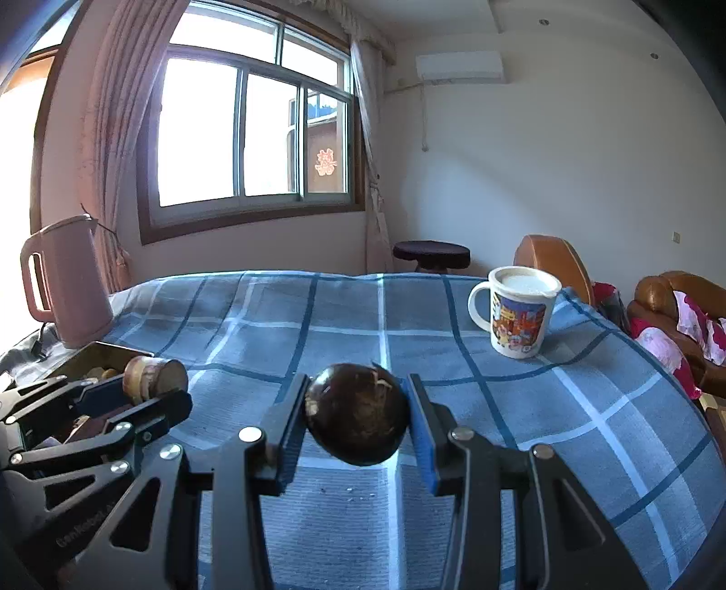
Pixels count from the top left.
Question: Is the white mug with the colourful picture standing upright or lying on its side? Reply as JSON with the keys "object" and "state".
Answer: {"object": "mug", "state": "upright"}

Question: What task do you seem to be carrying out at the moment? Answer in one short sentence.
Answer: I seem to be picking up and moving a dark, round, fruit-like object with my gripper.

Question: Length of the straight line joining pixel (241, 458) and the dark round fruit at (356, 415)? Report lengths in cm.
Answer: 4.4

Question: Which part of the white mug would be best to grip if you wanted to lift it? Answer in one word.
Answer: Handle

